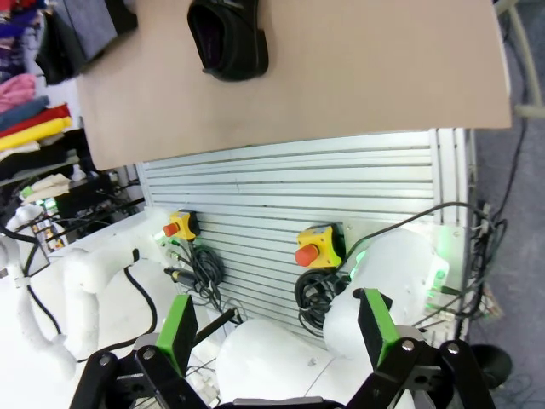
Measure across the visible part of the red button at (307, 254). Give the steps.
Physical span ~ 4.7 cm
Opposite edges: (297, 260), (318, 249)
Span in the image = sqrt((318 - 297)**2 + (260 - 249)**2) = 24 px
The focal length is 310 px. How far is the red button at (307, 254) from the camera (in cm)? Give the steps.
Distance = focal length * physical span / span in the image = 310 * 4.7 / 24 = 60.7 cm
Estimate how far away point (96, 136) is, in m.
0.923
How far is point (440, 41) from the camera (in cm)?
28.7
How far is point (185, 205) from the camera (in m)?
0.971
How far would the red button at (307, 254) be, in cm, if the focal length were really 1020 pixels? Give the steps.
Distance = focal length * physical span / span in the image = 1020 * 4.7 / 24 = 199.8 cm
